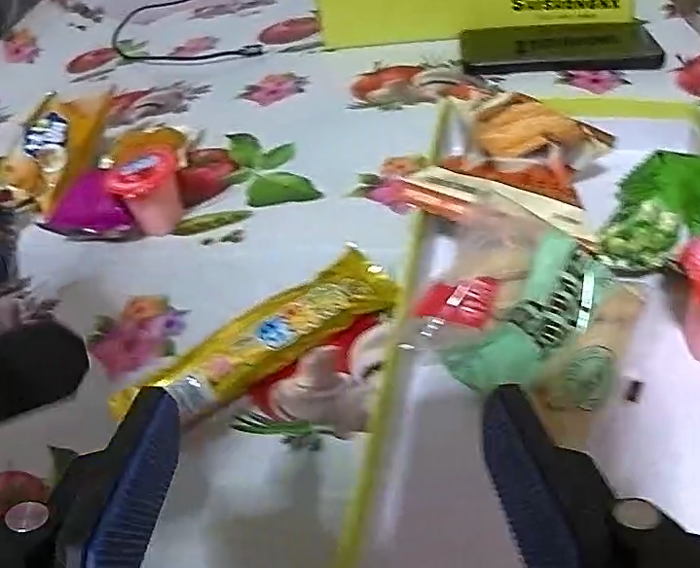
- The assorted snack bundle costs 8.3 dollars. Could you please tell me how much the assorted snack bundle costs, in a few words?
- 8.3 dollars
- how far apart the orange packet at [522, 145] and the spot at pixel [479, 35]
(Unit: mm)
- 257 mm.
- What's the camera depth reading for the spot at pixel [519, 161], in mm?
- 241 mm.
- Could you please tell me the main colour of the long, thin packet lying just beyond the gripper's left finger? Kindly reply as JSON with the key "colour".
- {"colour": "yellow"}
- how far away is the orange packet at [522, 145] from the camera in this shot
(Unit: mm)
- 243 mm.
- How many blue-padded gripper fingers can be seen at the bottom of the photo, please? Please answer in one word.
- Two
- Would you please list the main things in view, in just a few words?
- Snack packets, jelly cup, box, cable, tablecloth, gripper fingers
